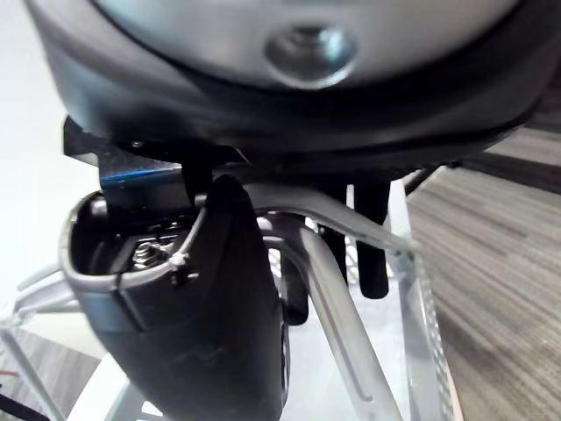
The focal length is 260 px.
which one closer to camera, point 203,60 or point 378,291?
Point 203,60
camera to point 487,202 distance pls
27.0 inches
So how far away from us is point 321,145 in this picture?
2.5 inches
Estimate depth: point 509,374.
19.0 inches
